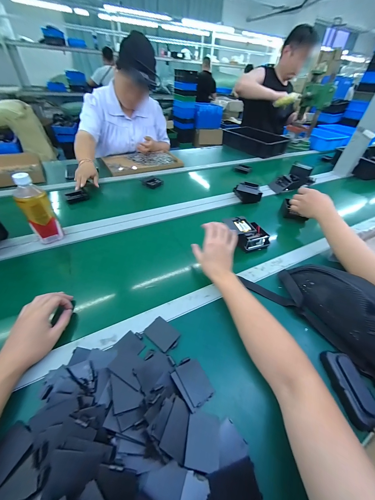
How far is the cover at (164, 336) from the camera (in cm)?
37.5
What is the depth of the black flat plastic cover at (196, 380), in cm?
32.2
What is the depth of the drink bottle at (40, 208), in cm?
49.6
